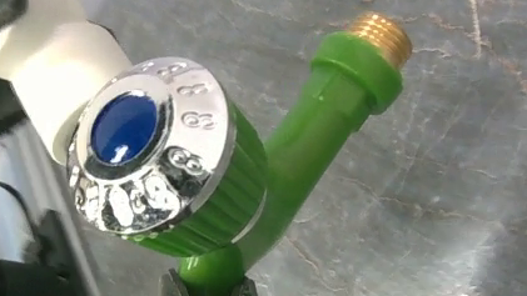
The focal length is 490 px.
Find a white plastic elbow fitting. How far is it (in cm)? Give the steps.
Location: (55, 56)
Opposite edges: (0, 77), (75, 0)
Apparent size = sqrt((75 - 0)**2 + (77 - 0)**2) = 107 px
Real size ~ 3.4 cm
Distance = focal length * real size / apparent size = 490 * 3.4 / 107 = 15.6 cm
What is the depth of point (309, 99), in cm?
14.1
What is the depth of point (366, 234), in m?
0.248
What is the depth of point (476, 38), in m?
0.227
